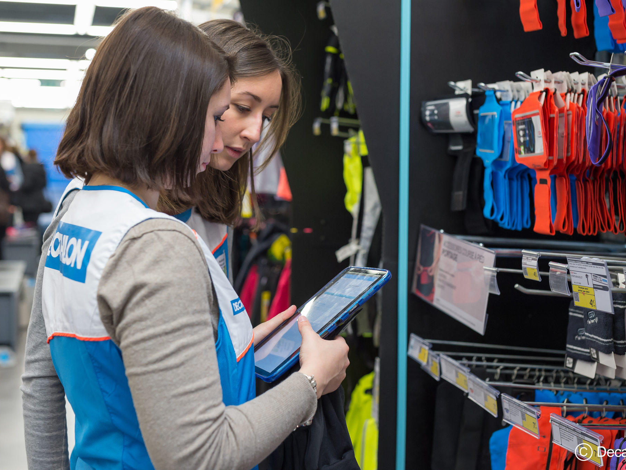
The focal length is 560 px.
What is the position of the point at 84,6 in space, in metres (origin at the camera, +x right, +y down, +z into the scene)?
(-3.80, -3.79, 9.40)

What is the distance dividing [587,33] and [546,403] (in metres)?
1.07

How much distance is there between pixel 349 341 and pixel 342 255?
0.46 m

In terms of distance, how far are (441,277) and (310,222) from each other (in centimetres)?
135

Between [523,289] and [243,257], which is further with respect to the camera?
[243,257]

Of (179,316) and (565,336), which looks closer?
(179,316)

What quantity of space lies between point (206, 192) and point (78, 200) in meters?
0.63

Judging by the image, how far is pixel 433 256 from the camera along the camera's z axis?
6.41ft

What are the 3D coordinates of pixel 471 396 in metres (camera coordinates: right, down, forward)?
(0.47, 0.47, 1.66)

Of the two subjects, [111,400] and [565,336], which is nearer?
[111,400]

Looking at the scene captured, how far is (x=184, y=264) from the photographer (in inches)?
31.2

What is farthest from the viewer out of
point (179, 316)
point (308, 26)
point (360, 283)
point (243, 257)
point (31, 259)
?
point (31, 259)

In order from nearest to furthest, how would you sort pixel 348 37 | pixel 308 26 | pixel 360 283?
pixel 360 283 < pixel 348 37 < pixel 308 26

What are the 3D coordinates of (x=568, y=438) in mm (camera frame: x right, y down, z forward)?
(605, 480, 1332)

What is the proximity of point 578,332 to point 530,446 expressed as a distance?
337 mm

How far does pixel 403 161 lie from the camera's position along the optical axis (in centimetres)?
202

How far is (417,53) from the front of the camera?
6.56 ft

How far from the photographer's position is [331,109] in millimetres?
3076

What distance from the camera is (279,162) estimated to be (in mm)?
3776

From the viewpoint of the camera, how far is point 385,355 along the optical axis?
2097 mm

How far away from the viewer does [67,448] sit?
1.20 m

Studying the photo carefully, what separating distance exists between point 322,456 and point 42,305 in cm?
61

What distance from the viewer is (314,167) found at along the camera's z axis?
315 centimetres
